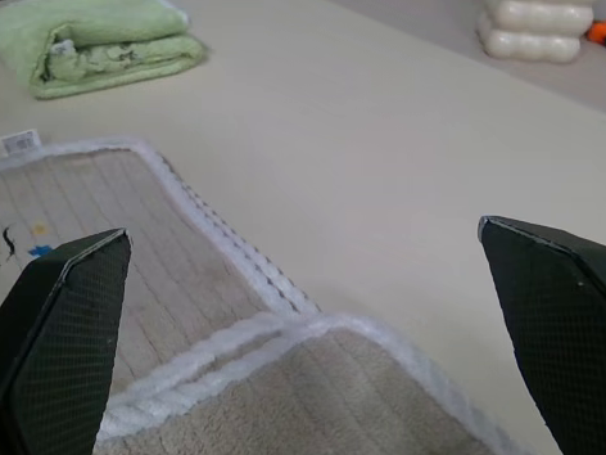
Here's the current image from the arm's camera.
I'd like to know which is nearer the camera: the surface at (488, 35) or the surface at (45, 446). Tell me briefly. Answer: The surface at (45, 446), by the look of it.
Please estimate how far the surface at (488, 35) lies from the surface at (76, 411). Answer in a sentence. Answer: That's roughly 536 mm.
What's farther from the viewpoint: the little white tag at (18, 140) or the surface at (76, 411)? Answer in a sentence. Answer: The little white tag at (18, 140) is deeper.
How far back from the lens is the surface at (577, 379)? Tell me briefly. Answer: 75 mm.
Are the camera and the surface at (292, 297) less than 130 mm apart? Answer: No
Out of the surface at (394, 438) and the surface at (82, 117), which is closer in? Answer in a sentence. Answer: The surface at (394, 438) is nearer.
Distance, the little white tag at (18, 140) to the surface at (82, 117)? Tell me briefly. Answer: About 52 mm, straight-line.
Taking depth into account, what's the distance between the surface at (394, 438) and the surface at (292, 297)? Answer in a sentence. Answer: It comes to 78 mm.
